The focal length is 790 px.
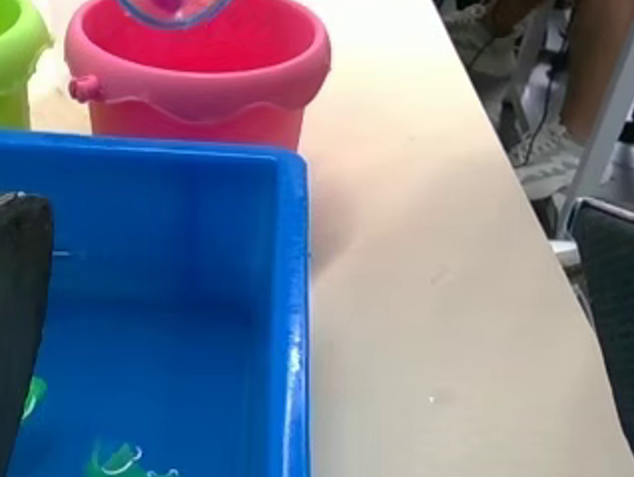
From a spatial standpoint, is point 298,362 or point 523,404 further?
point 523,404

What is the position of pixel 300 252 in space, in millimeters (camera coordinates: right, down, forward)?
(-6, 4, 232)

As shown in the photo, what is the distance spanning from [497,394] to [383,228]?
113 mm

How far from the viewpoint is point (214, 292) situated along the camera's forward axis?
29.4 cm

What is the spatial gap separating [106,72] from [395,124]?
0.210 m

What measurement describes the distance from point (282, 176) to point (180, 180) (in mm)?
37

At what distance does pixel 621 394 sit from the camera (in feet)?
0.298

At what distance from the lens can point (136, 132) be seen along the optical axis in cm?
30.4

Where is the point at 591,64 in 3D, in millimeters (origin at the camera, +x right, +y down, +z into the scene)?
(491, -312, 1451)

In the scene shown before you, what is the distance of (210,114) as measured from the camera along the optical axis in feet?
0.974

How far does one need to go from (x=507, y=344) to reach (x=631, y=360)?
0.246m

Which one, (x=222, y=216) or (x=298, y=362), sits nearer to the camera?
(x=298, y=362)

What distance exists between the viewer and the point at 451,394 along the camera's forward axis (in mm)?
300

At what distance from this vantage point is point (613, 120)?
55.05 inches

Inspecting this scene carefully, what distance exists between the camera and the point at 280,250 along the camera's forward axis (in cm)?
23.2

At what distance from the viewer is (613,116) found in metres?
1.393

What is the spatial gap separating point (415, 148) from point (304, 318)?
25.4cm

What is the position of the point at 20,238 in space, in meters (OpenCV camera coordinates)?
(-0.033, 0.000, 0.084)

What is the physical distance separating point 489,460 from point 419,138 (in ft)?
0.744

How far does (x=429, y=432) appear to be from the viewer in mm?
281
